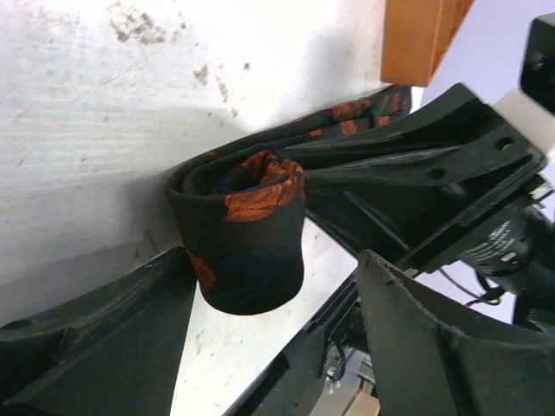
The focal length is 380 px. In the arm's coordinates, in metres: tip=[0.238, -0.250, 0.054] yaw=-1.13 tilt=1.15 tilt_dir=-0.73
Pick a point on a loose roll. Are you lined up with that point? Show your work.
Loose roll: pixel (255, 229)
Where the gripper would land if lowered straight down: (273, 255)
Gap right in the image: about -0.014 m
Gap up in the image: about 0.020 m
Image right, in the arm's axes = (cos(yaw), sin(yaw)) = (cos(-1.13), sin(-1.13)) = (0.427, -0.904)
Image up, in the arm's axes = (-sin(yaw), cos(yaw)) = (0.904, 0.427)
Move = gap right * image right + gap up * image up = -0.014 * (0.427, -0.904) + 0.020 * (0.904, 0.427) = (0.012, 0.021) m
Goal = tip + move = (0.238, -0.250) + (0.012, 0.021) = (0.250, -0.229) m
Distance to move = sqrt(0.012^2 + 0.021^2) = 0.024 m
Lined up (within 0.02 m)? 0.024 >= 0.02, so no
